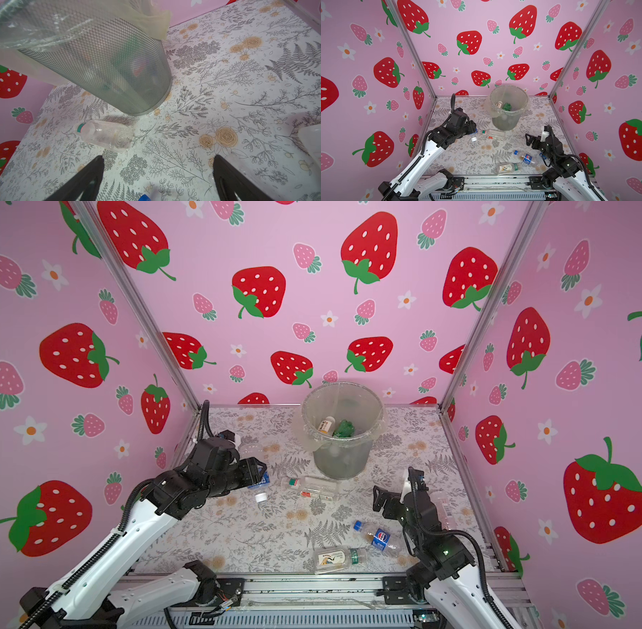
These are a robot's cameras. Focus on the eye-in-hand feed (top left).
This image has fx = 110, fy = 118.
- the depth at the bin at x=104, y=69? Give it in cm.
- 18.6cm
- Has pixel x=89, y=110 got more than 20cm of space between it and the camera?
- Yes
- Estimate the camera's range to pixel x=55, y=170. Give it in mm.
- 368mm
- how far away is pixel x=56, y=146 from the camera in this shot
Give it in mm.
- 425mm
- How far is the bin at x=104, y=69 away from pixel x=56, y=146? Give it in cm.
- 43.6cm
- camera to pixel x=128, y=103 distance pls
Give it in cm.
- 27.8cm
